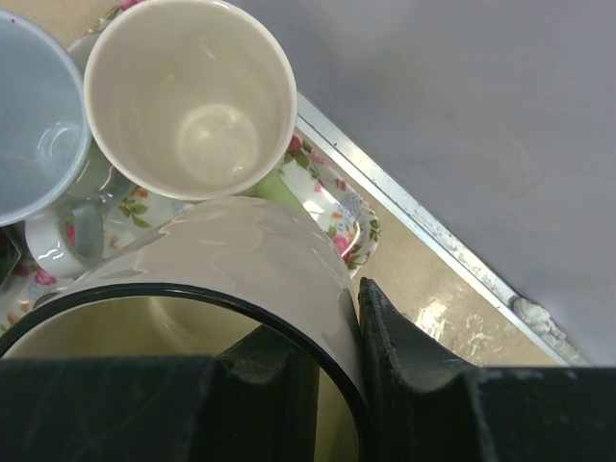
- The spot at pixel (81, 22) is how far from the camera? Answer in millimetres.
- 268 millimetres
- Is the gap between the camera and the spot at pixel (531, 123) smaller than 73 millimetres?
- No
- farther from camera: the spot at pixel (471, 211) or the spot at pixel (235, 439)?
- The spot at pixel (471, 211)
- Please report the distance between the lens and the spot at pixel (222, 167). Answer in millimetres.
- 266 millimetres
